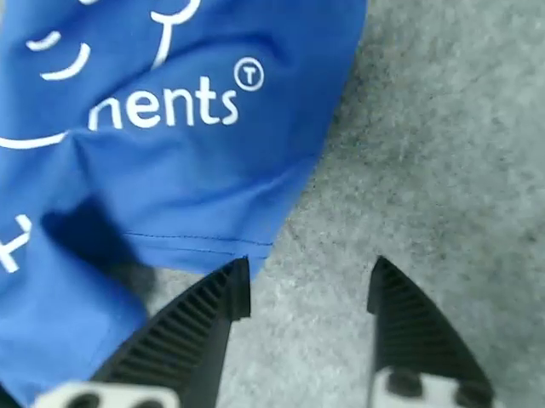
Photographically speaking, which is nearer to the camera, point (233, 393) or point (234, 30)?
point (234, 30)

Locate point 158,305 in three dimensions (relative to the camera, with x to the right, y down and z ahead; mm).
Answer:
(-57, 51, 196)

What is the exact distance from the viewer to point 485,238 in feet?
0.551

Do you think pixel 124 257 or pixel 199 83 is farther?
pixel 124 257

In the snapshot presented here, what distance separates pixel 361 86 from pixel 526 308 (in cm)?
12.2

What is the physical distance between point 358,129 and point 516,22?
7.3 cm

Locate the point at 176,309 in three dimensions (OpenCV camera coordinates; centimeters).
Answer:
(-2.5, 2.8, 10.3)

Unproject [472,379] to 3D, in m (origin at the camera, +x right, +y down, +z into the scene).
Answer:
(0.041, 0.036, 0.078)

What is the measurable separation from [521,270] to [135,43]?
0.192 metres

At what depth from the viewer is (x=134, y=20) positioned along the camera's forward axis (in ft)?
0.522

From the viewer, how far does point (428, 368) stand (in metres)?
0.081

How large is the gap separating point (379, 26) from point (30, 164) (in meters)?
0.161

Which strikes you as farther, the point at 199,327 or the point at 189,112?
the point at 189,112

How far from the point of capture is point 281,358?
0.191 metres

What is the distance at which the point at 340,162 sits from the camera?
0.172 metres

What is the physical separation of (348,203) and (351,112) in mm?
40

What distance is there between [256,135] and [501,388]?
0.161 metres

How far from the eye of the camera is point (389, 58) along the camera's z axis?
0.162 meters

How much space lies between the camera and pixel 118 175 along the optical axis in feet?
0.577

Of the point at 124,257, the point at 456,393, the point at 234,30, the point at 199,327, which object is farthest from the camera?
the point at 124,257

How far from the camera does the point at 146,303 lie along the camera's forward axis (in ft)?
0.647

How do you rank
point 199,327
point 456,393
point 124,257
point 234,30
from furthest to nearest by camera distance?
1. point 124,257
2. point 234,30
3. point 199,327
4. point 456,393

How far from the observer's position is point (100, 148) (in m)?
0.173
